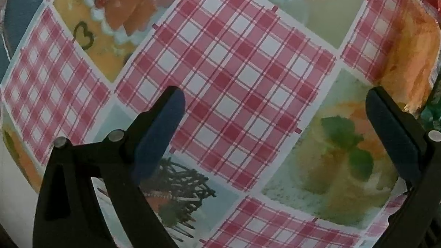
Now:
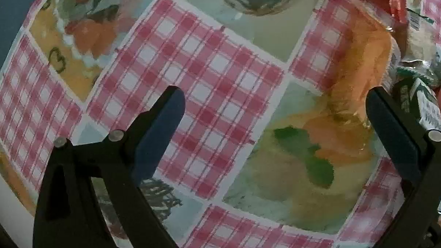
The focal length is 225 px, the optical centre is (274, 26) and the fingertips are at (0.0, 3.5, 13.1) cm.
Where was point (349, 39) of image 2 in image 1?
[397, 30]
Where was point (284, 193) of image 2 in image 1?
[323, 185]
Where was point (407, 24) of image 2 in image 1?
out of view
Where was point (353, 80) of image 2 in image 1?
[406, 70]
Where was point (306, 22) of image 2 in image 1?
[358, 9]
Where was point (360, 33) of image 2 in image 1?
[410, 24]
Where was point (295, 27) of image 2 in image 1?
[347, 13]
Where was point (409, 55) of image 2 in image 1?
out of view
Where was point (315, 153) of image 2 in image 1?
[358, 145]
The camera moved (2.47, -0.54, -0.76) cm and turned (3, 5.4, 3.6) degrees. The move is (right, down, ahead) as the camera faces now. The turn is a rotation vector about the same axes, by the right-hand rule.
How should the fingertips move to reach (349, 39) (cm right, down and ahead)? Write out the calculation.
In image 1: (397, 30)
Lens distortion: too large to triangulate
Depth ≈ 19.8 cm
Right of the camera ≈ 6.9 cm
Down from the camera ≈ 1.3 cm
From the fingertips = (right, down, depth) − fingertips = (6.9, 1.3, 19.8) − (0.0, 3.5, 13.1) = (6.9, -2.2, 6.7) cm
Between the fingers? no
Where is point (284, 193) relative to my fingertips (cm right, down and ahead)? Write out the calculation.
In image 1: (323, 185)
Lens distortion: too large to triangulate
Depth ≈ 13.9 cm
Right of the camera ≈ 0.8 cm
Down from the camera ≈ 12.9 cm
From the fingertips = (right, down, depth) − fingertips = (0.8, 12.9, 13.9) − (0.0, 3.5, 13.1) = (0.8, 9.4, 0.8) cm
Between the fingers? no
